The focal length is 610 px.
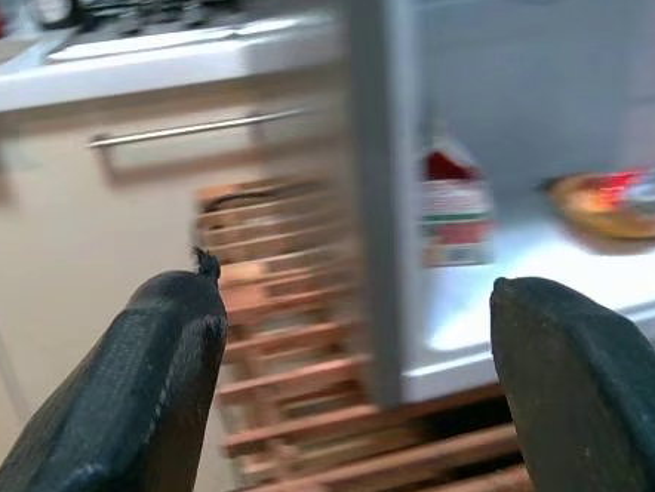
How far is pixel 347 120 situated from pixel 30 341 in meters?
0.652

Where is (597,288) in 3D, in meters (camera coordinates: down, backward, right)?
(0.028, -0.401, 0.176)

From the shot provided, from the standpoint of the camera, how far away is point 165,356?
69mm

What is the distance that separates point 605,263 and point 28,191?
0.607 meters

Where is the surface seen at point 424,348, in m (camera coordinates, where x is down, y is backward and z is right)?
(0.062, -0.362, 0.057)

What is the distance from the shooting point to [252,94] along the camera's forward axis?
69.6cm

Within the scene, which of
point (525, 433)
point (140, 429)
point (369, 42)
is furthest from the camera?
point (369, 42)

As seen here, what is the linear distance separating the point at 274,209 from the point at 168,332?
0.612 m

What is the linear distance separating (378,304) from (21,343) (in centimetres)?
61.9

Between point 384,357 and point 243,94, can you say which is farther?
point 243,94

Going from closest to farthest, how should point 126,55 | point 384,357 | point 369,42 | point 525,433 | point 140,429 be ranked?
point 140,429
point 525,433
point 369,42
point 384,357
point 126,55

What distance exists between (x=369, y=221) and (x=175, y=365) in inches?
9.96

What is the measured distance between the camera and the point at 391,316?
34.4 cm

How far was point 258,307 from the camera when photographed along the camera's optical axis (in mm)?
485

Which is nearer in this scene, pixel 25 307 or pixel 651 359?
pixel 651 359

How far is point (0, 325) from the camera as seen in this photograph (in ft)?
2.493

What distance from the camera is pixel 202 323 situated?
0.266 ft

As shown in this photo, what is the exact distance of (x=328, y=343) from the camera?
45.0 cm

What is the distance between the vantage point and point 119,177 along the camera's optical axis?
0.705 metres

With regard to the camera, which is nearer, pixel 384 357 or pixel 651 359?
pixel 651 359

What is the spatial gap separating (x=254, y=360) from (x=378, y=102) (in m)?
0.233

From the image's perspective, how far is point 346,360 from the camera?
16.27 inches

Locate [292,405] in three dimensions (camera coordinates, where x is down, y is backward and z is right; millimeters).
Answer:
(108, -410, -24)
